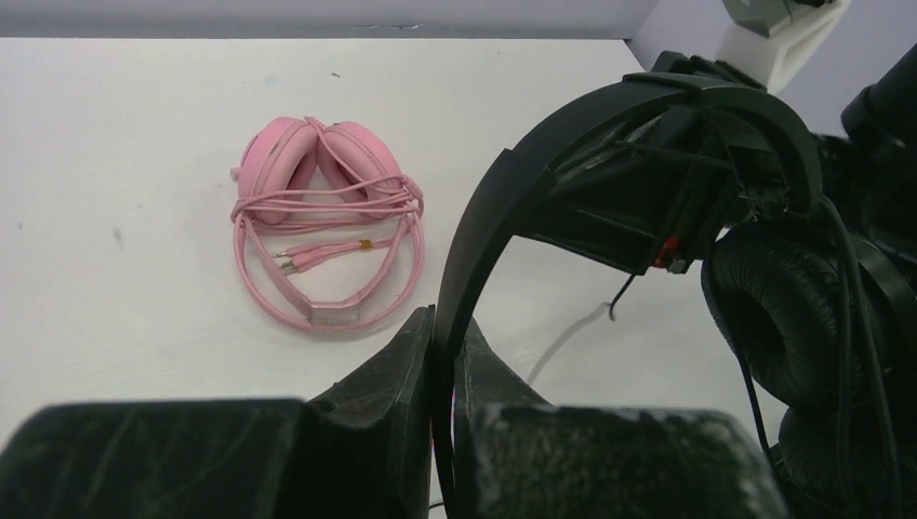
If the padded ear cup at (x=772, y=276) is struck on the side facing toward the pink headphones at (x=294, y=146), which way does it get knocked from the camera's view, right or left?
Right.
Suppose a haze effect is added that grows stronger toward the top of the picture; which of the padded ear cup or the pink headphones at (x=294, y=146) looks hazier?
The pink headphones.
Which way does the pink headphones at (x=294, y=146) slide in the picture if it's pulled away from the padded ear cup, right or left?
Left.
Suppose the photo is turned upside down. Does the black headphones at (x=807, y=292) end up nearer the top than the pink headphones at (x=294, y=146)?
Yes.
